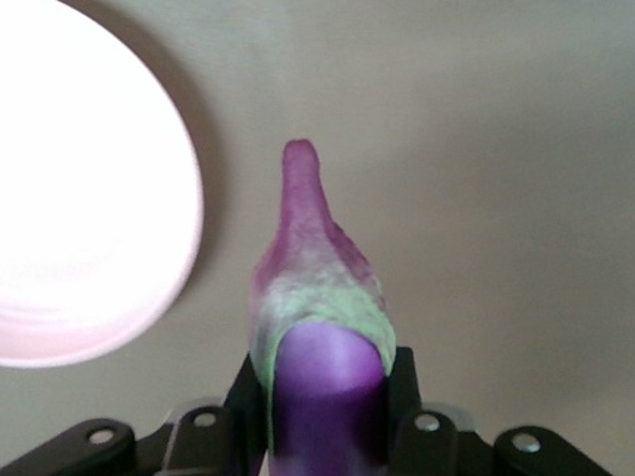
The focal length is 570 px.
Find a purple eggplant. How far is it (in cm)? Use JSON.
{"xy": [323, 340], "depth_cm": 13.0}
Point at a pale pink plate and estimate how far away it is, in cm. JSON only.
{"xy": [49, 204], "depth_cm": 30.1}
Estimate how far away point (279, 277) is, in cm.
13.4
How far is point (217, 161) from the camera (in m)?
0.302
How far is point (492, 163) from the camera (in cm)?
30.6
